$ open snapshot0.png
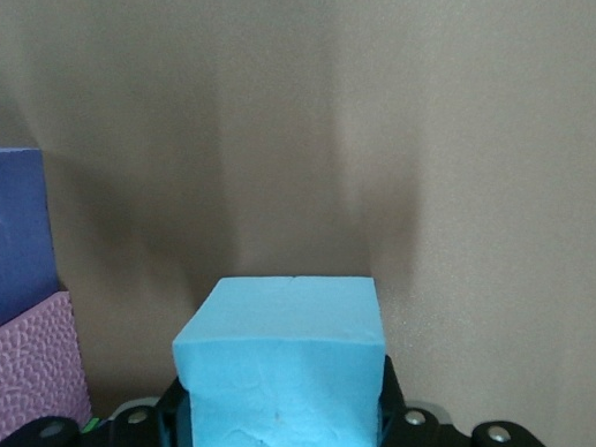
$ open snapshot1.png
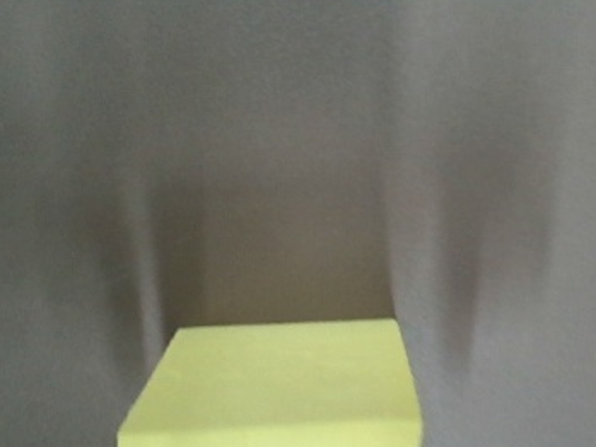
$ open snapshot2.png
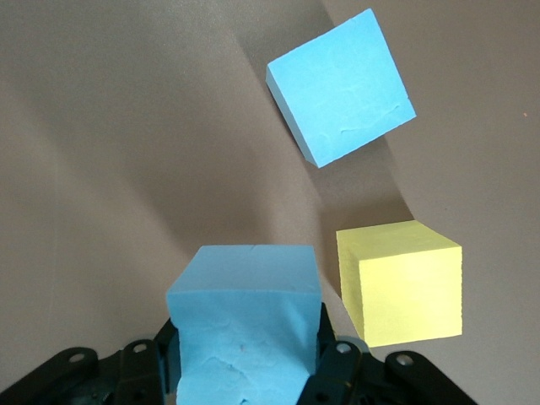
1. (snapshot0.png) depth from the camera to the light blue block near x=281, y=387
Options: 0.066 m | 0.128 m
0.128 m
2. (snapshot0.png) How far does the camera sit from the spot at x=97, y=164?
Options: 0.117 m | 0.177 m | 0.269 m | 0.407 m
0.177 m
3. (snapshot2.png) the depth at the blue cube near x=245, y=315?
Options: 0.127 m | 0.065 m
0.127 m
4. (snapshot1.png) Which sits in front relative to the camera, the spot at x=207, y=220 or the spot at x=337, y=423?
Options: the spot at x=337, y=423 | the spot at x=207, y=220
the spot at x=337, y=423
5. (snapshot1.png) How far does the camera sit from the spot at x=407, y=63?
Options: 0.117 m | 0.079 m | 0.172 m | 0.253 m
0.172 m
